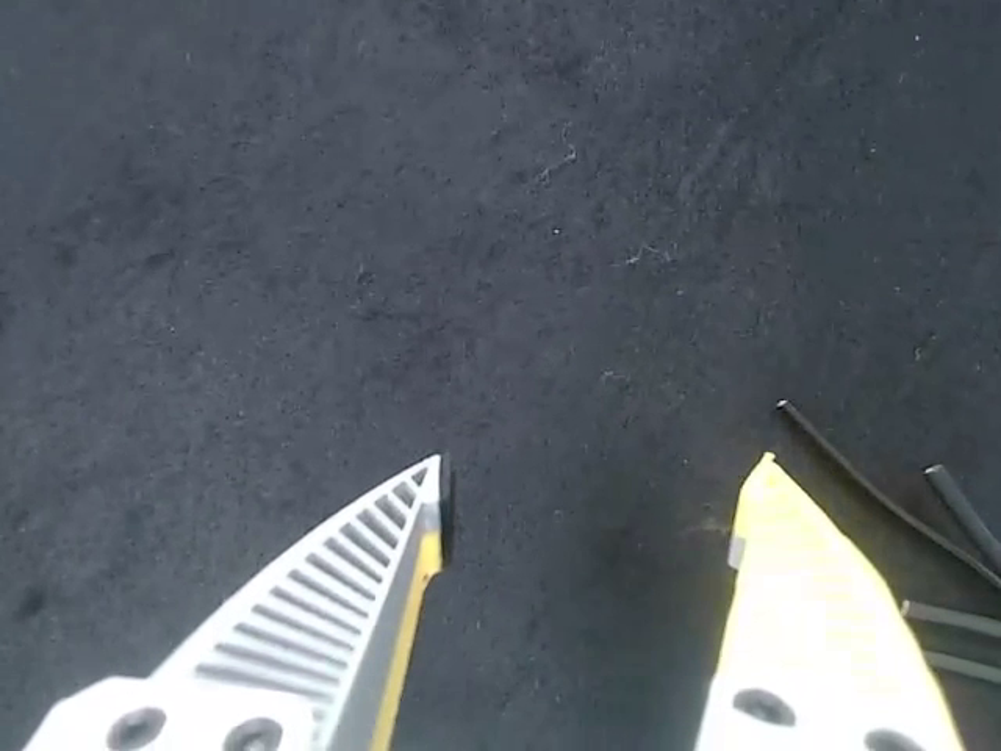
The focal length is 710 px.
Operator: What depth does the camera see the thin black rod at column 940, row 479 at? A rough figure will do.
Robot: 20 cm
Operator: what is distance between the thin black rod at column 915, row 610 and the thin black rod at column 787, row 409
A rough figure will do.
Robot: 7 cm
